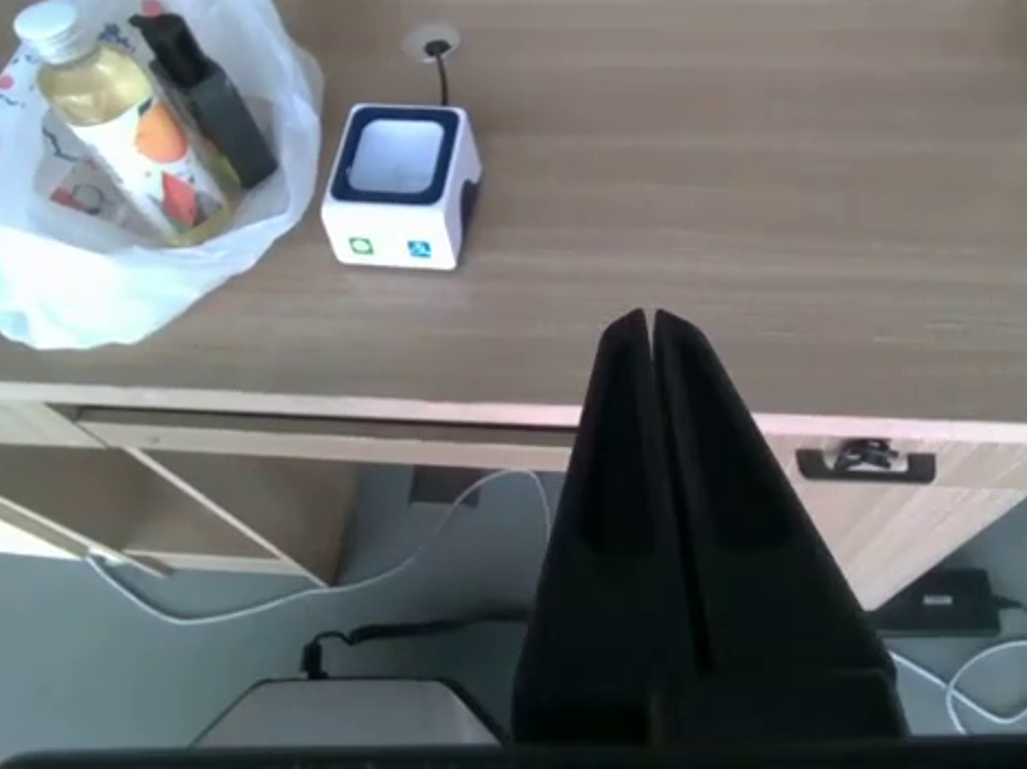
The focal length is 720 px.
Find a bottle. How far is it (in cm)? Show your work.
Position in the image: (95, 82)
Edge pixels: (90, 147), (154, 94)
Span in pixels = √((154 − 90)² + (147 − 94)²) = 83 px
True span ≈ 5.6 cm
Depth = focal length × true span ÷ span in pixels = 720 × 5.6 ÷ 83 = 48.6 cm
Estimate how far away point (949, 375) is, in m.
0.486
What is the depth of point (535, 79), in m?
0.664
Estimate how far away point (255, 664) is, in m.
1.075
